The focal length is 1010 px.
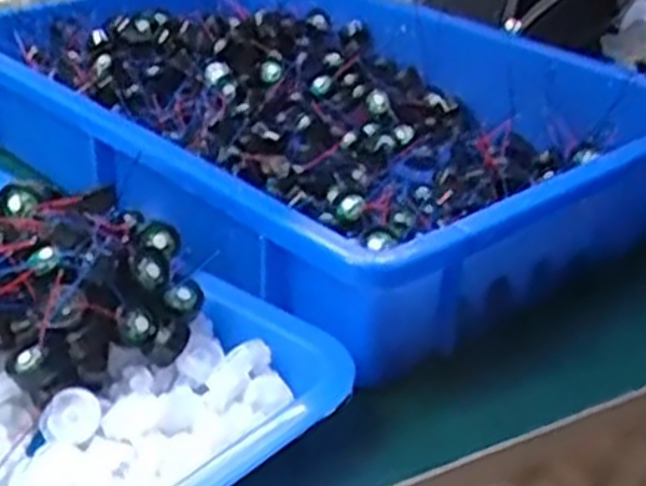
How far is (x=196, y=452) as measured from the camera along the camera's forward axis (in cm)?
38.5

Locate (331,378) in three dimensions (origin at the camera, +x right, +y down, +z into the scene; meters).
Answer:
(0.003, 0.055, 0.410)

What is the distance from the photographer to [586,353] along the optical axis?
1.728 ft

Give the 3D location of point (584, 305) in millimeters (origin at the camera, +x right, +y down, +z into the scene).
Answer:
(140, 33, 547)

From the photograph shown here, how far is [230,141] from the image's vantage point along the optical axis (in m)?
0.611

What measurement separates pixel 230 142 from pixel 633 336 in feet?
0.837

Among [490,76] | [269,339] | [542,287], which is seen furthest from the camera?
[490,76]

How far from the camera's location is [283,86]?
69.2 centimetres

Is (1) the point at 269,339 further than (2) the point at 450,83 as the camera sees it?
No

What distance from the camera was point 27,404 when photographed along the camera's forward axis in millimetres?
399

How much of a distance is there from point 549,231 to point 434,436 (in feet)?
0.424

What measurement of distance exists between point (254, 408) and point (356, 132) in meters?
0.289

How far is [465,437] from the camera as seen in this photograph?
0.533 metres

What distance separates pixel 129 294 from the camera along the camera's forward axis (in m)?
0.411

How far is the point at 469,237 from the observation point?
421 mm

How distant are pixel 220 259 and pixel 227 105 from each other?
0.196m

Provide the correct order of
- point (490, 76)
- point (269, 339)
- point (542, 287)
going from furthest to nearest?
point (490, 76) → point (542, 287) → point (269, 339)

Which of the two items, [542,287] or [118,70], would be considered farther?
[118,70]

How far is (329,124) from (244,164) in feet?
0.385

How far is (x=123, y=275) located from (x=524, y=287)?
19.9 centimetres

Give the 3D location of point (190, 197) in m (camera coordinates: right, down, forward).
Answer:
(-0.063, -0.022, 0.481)

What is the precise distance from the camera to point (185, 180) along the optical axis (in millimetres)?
481

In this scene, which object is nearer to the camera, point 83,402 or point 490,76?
point 83,402
